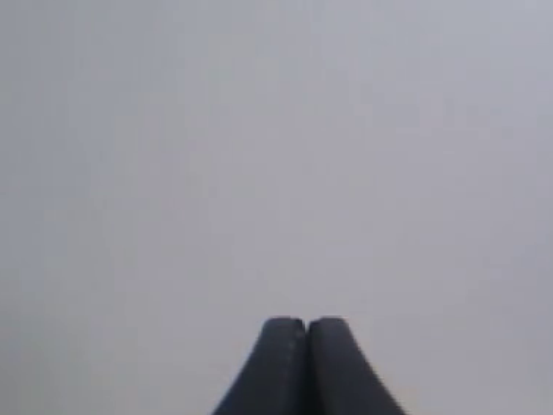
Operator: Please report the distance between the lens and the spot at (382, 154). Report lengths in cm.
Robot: 66.7 cm
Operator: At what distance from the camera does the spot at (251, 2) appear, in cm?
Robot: 62.9 cm
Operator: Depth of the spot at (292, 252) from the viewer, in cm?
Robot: 66.9 cm
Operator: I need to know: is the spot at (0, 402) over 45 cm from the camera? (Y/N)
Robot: Y
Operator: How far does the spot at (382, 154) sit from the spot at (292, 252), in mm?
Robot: 123 mm
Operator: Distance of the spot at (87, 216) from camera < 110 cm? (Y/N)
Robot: Y
